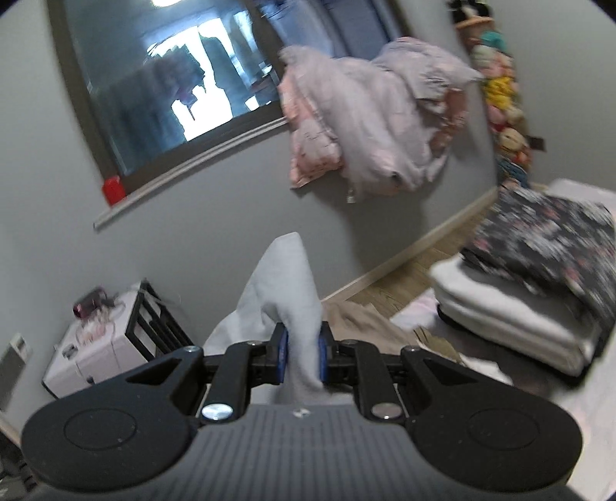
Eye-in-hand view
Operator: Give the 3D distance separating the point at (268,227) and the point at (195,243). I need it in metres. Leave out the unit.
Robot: 0.305
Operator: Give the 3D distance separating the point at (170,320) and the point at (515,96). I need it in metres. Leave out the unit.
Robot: 2.148
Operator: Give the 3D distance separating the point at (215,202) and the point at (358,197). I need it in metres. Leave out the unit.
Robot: 0.544
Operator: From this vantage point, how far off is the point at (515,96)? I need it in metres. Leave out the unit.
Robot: 1.132
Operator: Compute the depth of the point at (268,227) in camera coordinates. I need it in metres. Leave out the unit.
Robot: 1.184
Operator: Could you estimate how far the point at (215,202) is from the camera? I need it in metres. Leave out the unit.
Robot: 1.070
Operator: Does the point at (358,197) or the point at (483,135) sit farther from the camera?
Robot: point at (483,135)
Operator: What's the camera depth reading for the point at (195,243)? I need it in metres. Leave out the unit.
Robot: 1.093
